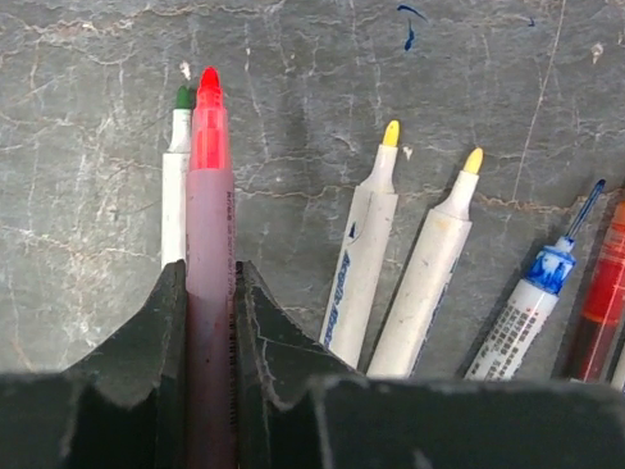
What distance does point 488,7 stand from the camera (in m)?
0.166

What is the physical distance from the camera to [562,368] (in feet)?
0.591

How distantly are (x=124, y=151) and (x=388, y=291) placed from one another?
0.310ft

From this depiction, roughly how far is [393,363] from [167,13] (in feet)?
0.421

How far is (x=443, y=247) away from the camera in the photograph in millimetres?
170

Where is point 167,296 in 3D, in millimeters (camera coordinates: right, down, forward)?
(-30, 13, 112)

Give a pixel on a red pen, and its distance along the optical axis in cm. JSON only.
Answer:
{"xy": [209, 196], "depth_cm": 11.7}

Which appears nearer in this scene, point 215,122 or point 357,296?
point 215,122

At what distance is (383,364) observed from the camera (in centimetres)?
17.6

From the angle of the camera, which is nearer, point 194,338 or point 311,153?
point 194,338

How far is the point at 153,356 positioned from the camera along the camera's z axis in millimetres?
82

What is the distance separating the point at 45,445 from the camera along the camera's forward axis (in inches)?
1.21

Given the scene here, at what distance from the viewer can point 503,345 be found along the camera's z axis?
0.175 metres

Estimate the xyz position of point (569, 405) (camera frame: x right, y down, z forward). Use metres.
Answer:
(0.015, 0.010, 0.037)

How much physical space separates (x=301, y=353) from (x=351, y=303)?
0.281 feet

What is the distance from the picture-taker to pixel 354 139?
0.172 meters
